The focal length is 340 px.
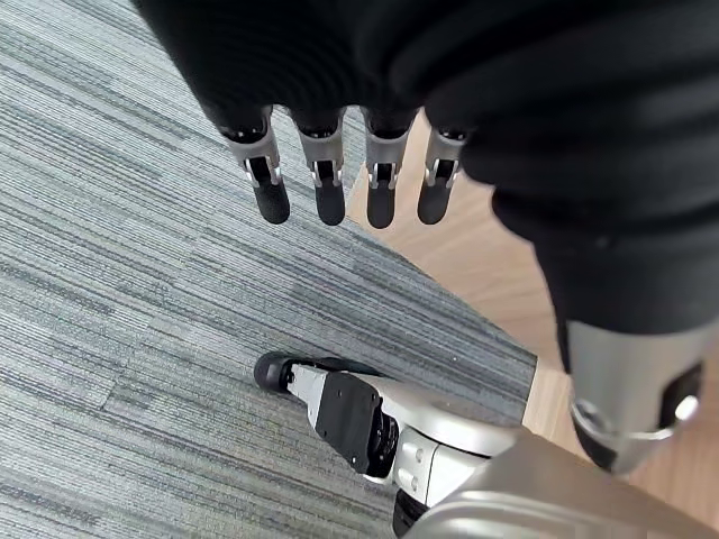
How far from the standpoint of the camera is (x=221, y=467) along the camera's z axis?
461 millimetres

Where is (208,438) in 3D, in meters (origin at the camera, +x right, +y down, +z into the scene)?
(-0.219, 0.216, 0.463)

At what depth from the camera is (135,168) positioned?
503 mm

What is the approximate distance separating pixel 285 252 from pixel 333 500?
37.0 centimetres

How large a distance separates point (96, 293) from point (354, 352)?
0.366 metres

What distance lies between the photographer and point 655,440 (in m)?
0.065

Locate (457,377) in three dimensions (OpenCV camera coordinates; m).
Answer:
(0.146, 0.166, 0.573)

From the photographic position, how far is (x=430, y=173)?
14.6 cm

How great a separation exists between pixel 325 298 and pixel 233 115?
46.6 cm

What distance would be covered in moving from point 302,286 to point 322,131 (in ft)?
1.400

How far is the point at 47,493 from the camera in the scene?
40.7 cm

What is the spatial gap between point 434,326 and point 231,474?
36.6 centimetres

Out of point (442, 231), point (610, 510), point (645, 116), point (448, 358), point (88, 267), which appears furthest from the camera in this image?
point (448, 358)

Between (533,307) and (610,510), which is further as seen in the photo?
(533,307)

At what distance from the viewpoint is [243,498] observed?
46.0cm

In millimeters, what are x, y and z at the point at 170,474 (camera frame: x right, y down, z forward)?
(-260, 254, 445)

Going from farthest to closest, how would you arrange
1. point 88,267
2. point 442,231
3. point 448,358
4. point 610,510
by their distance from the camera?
point 448,358 > point 88,267 > point 442,231 > point 610,510

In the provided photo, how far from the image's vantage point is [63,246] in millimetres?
462

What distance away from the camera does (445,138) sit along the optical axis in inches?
4.61

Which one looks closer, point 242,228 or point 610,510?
point 610,510

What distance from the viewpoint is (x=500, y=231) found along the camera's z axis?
0.341 metres

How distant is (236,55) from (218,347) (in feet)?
1.607

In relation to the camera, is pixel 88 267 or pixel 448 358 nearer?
pixel 88 267
